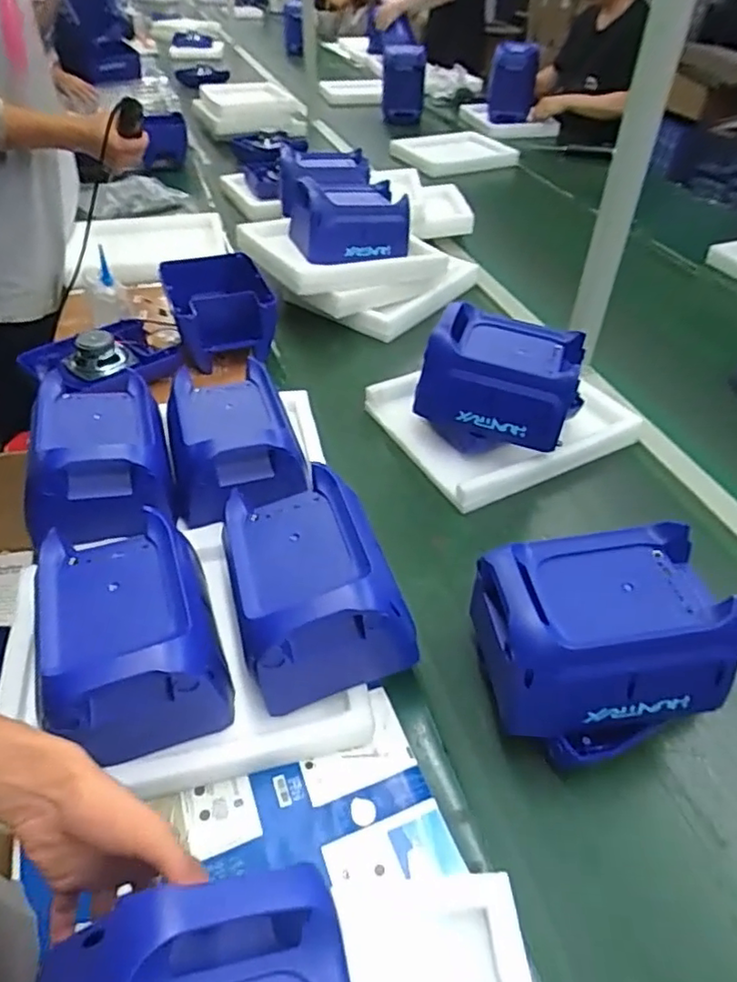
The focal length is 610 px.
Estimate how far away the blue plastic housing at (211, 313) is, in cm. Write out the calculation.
Opposite edges: (210, 256), (210, 373)
Actual size ≈ 20.9 cm
Size in the image = 373 - 256 = 117 px
Distance from the camera = focal length · actual size / size in the image = 610 · 20.9 / 117 = 109.0 cm
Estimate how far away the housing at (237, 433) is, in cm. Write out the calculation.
Opposite edges: (251, 358), (251, 508)
Actual size ≈ 20.3 cm
Size in the image = 508 - 358 = 150 px
Distance from the camera = focal length · actual size / size in the image = 610 · 20.3 / 150 = 82.6 cm
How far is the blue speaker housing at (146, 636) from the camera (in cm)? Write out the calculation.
Opposite edges: (145, 507), (143, 756)
Actual size ≈ 24.7 cm
Size in the image = √((145 - 143)² + (756 - 507)²) = 249 px
Distance from the camera = focal length · actual size / size in the image = 610 · 24.7 / 249 = 60.5 cm
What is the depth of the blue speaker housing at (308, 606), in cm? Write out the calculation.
Opposite edges: (235, 492), (312, 704)
Actual size ≈ 23.7 cm
Size in the image = √((312 - 235)² + (704 - 492)²) = 226 px
Distance from the camera = focal length · actual size / size in the image = 610 · 23.7 / 226 = 64.0 cm
